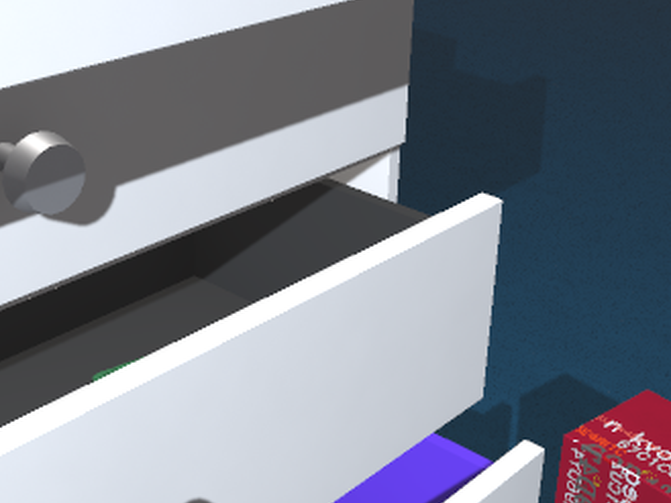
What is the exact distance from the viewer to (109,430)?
419 millimetres

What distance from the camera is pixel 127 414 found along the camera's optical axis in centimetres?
42.3

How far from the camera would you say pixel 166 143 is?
47.9cm

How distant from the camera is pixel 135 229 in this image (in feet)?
1.580

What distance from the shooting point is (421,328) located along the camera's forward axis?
554 mm

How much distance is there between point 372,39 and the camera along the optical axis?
0.557m

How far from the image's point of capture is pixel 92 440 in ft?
1.359

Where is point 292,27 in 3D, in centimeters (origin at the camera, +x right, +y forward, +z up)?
(-1.8, 51.4, 9.3)

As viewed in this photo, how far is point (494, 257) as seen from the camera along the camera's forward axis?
58.5 centimetres

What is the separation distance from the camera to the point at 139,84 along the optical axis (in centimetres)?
45.9
